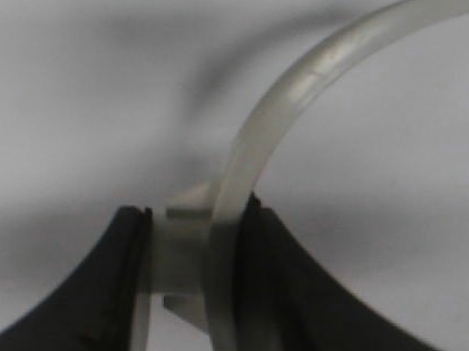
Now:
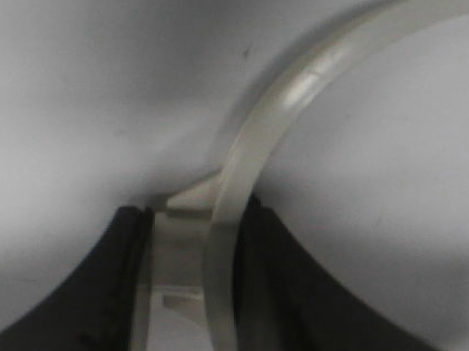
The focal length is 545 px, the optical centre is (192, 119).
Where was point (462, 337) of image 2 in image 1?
[463, 262]
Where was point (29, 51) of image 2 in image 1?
[175, 73]
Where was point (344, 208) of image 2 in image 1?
[381, 174]
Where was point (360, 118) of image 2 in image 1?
[389, 112]
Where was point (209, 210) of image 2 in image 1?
moved
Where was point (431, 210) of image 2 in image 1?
[438, 173]
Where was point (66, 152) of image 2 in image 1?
[198, 139]
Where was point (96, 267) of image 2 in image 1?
on the gripper
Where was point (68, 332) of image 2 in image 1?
on the gripper
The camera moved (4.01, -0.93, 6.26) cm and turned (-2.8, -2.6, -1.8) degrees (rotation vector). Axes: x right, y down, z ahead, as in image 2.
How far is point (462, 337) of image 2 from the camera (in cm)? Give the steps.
Same point in image 1: (463, 262)
Lens distortion: small
Without the rotation = (463, 262) rotated by (2.8, 2.6, 1.8) degrees = (487, 246)
Shift in y = 246 − 337 = -91 px
Pixels from centre = 246 − 119 = 127 px
Depth = (focal length × move down − pixels from centre × move ahead) / shift = (545 × (-0.93) − 127 × 6.26) / (-91) = (-506.85 − 795.02) / (-91) = -1301.87 / (-91) = 14.3 cm
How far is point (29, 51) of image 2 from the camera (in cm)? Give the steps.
Same point in image 1: (175, 73)
Lens distortion: small
Without the rotation = (175, 73) rotated by (2.8, 2.6, 1.8) degrees = (202, 46)
Shift in x = 202 − 29 = 173 px
Pixels from centre = 202 − 192 = 10 px
Depth = (focal length × move right − pixels from centre × move ahead) / shift = (545 × 4.01 − 10 × 6.26) / 173 = (2185.45 − 62.6) / 173 = 2122.85 / 173 = 12.3 cm
